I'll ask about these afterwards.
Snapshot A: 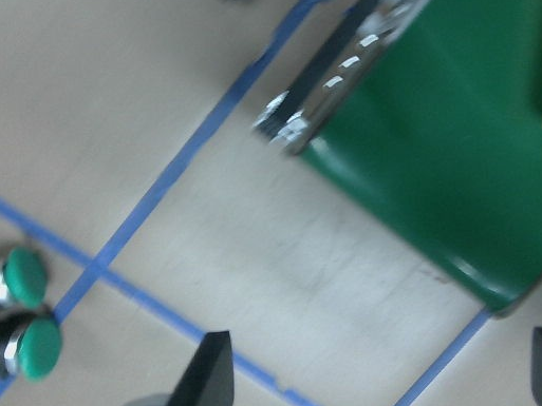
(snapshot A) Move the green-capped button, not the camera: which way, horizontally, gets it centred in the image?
right

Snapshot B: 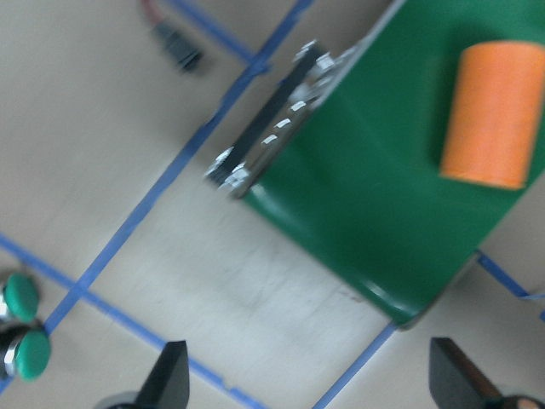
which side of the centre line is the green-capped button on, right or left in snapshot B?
left

